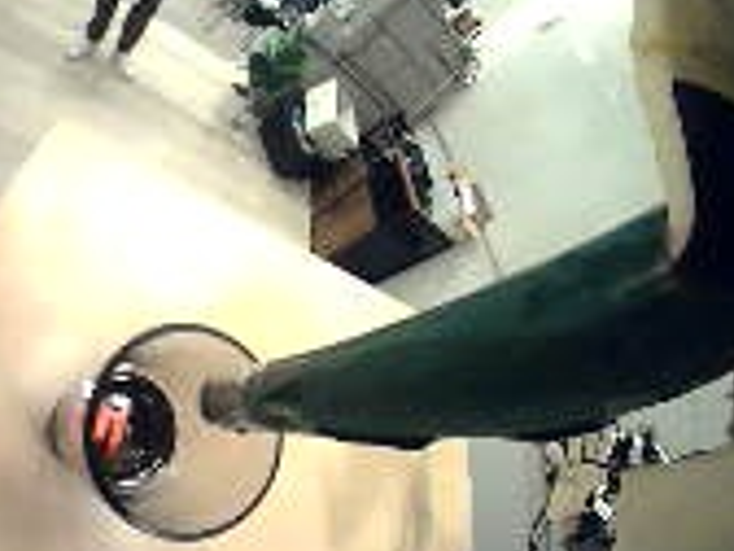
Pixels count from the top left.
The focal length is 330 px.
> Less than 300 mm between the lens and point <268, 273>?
No
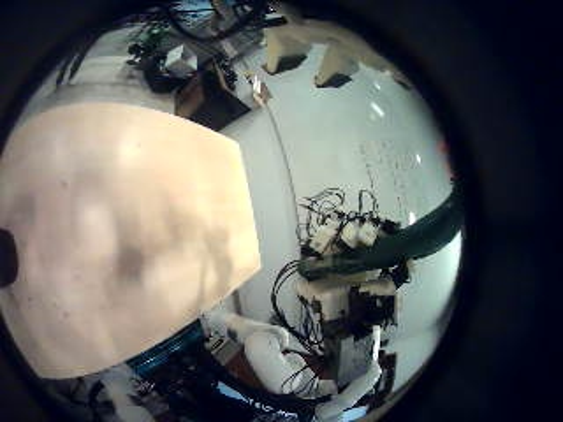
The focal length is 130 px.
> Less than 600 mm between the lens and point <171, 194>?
Yes
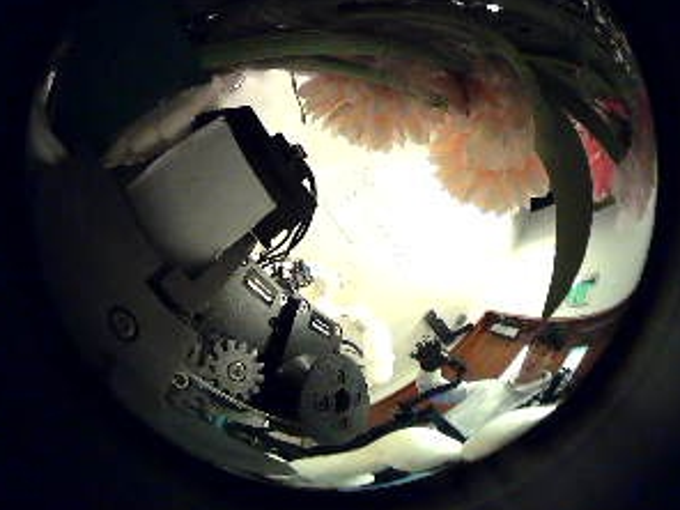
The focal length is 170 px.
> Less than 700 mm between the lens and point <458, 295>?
No
